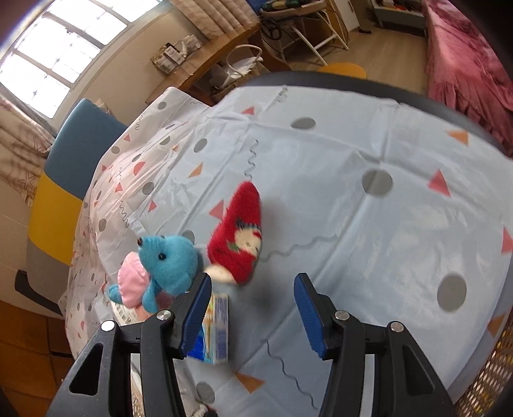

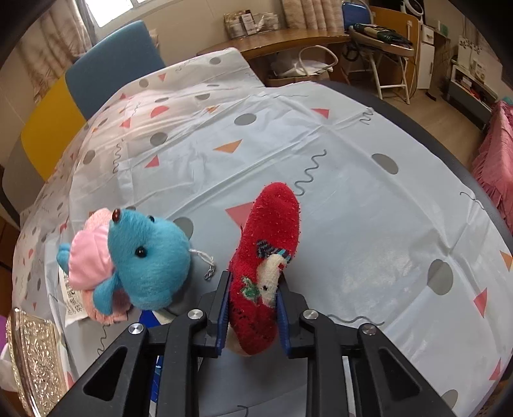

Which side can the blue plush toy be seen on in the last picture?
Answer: left
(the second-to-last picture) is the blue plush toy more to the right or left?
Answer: left
